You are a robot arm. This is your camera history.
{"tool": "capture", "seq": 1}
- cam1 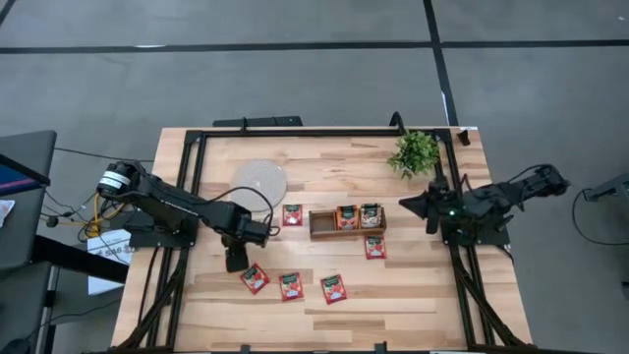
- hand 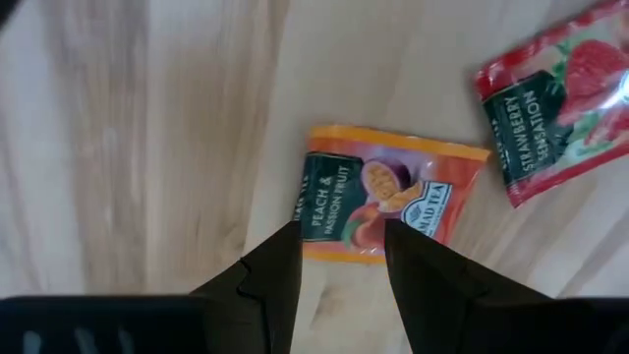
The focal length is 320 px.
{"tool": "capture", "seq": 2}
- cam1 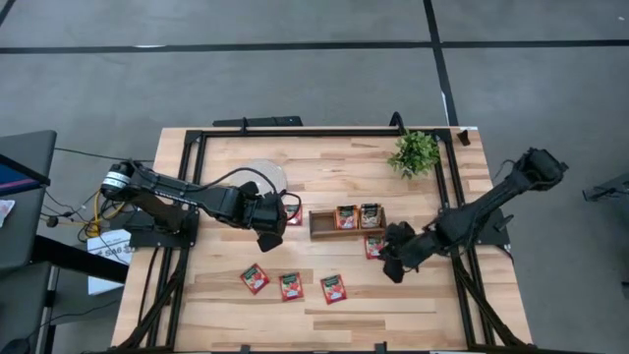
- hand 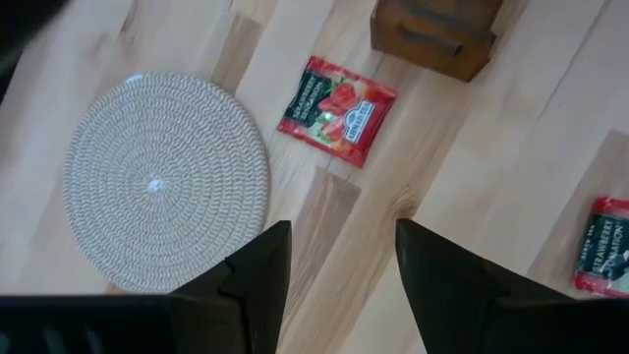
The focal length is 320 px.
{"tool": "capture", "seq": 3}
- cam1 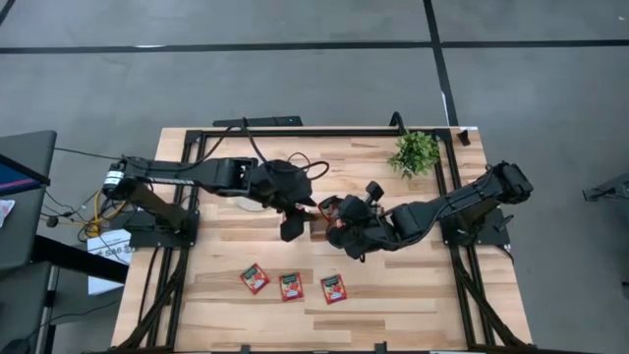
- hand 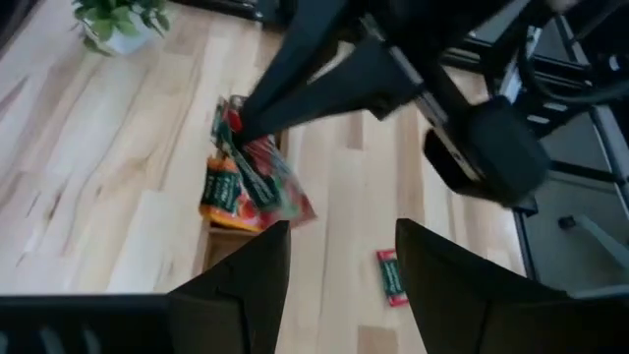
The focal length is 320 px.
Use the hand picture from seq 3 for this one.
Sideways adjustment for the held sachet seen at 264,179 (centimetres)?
3.3 cm left

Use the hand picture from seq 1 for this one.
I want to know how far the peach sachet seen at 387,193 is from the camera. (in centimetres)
14.3 cm

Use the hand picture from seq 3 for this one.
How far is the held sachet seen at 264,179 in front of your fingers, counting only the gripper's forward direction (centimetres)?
3.6 cm

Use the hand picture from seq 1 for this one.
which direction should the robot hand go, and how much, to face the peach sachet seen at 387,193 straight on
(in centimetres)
2.2 cm right; 0.1 cm up

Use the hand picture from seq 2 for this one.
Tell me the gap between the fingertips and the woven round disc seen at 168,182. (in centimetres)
21.2 cm

